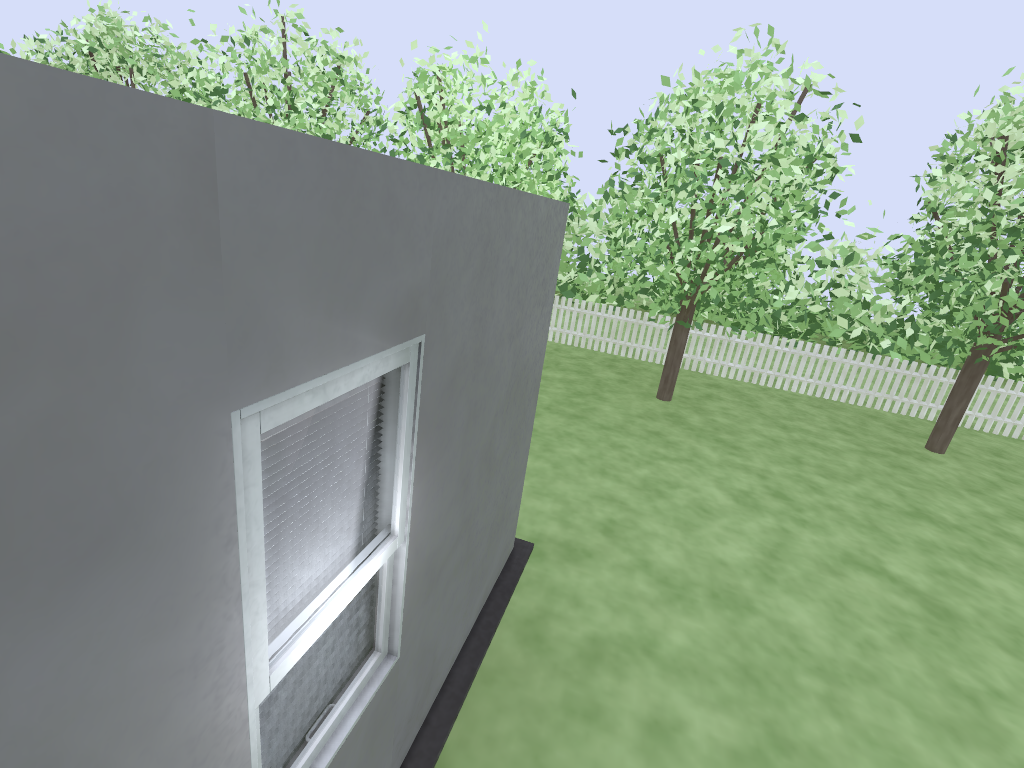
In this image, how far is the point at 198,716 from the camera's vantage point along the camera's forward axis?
0.91 meters

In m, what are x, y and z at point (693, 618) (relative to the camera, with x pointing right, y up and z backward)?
(1.455, -1.880, -3.987)

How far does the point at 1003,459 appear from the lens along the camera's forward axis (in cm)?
847.1

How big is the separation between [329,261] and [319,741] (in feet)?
4.67

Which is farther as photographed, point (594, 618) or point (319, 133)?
point (319, 133)

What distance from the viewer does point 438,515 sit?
193.6 centimetres

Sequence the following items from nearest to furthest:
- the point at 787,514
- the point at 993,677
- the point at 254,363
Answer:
1. the point at 254,363
2. the point at 993,677
3. the point at 787,514

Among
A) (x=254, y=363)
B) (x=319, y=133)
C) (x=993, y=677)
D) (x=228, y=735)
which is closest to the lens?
(x=254, y=363)

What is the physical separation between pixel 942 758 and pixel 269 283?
4630 millimetres

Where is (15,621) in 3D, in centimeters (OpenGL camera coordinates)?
(-58.2, -27.8, -58.3)

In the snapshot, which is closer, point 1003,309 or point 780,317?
point 1003,309

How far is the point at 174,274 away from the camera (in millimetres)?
674

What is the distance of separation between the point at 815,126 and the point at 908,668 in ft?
19.37

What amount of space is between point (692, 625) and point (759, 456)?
4.02m

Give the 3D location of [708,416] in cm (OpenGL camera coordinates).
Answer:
(336.1, -55.6, -850.4)

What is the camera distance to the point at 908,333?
50.818ft

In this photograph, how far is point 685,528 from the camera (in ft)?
17.01

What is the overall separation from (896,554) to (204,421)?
21.726 ft

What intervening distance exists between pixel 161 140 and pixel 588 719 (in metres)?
3.52

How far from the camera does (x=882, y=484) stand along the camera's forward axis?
22.520ft

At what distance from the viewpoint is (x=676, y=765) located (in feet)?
9.42

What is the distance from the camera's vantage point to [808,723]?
3240 mm

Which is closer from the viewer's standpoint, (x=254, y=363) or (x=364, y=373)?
(x=254, y=363)
